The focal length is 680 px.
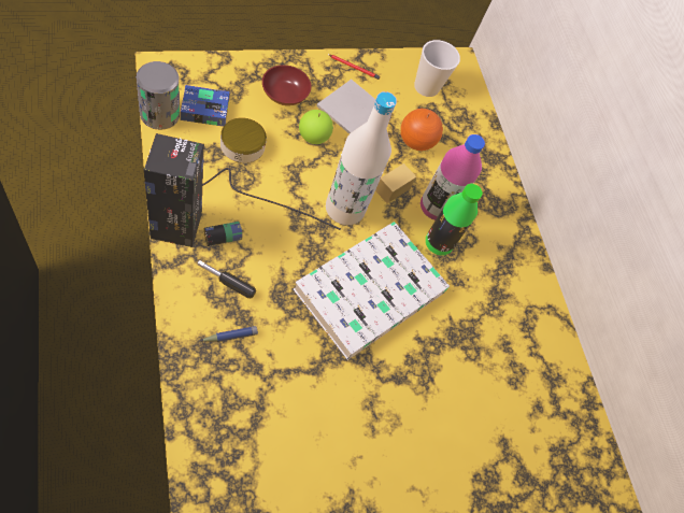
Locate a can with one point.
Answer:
(158,95)

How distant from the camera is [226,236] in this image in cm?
116.1

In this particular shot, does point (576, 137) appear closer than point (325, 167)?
Yes

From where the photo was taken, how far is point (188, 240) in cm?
114.8

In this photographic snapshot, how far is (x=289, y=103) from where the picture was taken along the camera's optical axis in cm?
132.3

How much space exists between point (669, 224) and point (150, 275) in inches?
61.46

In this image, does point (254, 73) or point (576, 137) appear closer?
point (576, 137)

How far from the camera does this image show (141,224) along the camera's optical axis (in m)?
2.206

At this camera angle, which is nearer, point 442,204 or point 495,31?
point 442,204

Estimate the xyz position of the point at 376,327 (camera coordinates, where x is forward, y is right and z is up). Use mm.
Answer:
(1136, 58, -118)

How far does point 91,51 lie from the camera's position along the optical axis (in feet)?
8.196

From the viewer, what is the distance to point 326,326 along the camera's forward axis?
1.138m

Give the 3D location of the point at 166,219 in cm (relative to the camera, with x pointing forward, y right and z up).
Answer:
(109.9, -28.6, 5.9)

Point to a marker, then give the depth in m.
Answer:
[231,335], 1.095 m

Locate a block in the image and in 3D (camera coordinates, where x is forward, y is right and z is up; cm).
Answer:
(395,183), at (126.8, 9.8, 13.5)

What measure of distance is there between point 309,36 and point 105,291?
134.3 centimetres

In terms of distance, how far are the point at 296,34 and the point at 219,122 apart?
1580mm

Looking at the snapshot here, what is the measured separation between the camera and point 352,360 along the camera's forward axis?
113.1cm

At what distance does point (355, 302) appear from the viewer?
45.25 inches

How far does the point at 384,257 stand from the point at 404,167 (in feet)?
0.643
